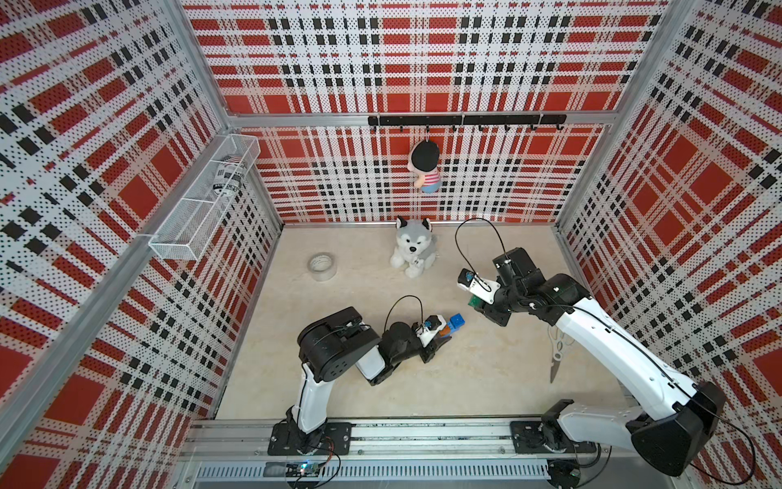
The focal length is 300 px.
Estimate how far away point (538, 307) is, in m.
0.52
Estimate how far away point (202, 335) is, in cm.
82.4
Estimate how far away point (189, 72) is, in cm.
78.4
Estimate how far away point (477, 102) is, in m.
0.90
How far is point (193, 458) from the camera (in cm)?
72.9
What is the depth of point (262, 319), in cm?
97.3
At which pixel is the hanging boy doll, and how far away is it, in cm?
(424, 157), 94.4 cm
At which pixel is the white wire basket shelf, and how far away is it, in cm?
(185, 233), 69.8 cm
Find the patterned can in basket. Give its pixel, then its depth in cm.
(231, 172), 79.1 cm
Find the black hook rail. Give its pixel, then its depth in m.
(532, 120), 0.901 m
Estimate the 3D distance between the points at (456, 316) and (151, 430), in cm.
75.8
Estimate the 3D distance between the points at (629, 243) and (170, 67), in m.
1.32
